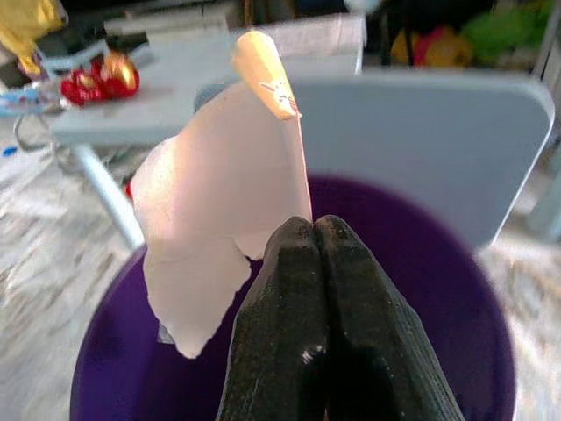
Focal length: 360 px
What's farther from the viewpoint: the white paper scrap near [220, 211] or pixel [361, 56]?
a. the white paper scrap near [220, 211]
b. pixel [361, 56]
b
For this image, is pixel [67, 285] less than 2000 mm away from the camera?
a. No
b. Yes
b
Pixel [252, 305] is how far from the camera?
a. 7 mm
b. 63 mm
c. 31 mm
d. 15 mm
b
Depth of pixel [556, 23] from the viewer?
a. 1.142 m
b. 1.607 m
a
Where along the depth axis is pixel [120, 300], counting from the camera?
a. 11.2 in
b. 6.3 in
a
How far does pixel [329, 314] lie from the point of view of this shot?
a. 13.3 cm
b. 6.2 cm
b
